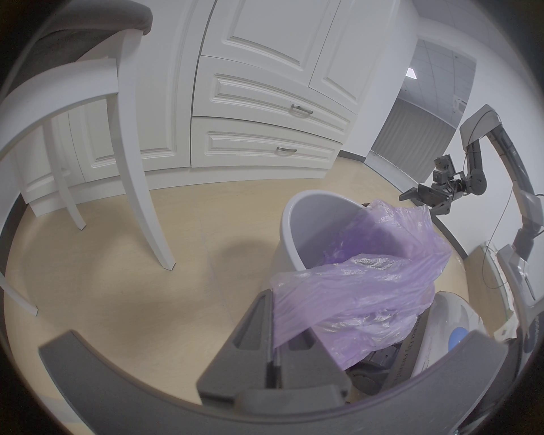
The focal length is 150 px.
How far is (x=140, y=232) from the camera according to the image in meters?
0.332

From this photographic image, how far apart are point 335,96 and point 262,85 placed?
1.195 feet

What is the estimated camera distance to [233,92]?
36.0 centimetres

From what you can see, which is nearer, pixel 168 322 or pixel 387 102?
pixel 168 322

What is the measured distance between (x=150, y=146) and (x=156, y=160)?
5.3 centimetres

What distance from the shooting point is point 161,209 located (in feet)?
1.349

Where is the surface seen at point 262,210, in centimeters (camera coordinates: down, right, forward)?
(-2.7, -3.4, 53.8)

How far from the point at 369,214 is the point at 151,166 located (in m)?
0.620

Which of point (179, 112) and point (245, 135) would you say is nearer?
point (179, 112)

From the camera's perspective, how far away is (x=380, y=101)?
50.90 inches

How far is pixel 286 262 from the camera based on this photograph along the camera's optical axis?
0.451ft

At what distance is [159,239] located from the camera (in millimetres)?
230

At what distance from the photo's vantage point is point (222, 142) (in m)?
0.471

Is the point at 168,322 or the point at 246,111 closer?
the point at 168,322

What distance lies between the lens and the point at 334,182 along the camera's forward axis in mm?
958

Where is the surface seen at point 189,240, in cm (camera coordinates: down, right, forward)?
(6.2, -22.5, 36.7)

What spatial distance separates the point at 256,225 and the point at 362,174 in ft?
4.955

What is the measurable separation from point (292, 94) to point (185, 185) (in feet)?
1.748

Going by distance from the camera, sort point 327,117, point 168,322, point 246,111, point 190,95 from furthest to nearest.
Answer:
point 327,117 > point 246,111 > point 190,95 > point 168,322

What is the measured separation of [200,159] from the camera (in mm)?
473

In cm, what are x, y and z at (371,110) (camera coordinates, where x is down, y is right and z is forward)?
(-134.2, 123.8, 134.4)

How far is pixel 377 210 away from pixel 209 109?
1.684ft

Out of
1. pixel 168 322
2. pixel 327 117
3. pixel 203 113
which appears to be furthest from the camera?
pixel 327 117
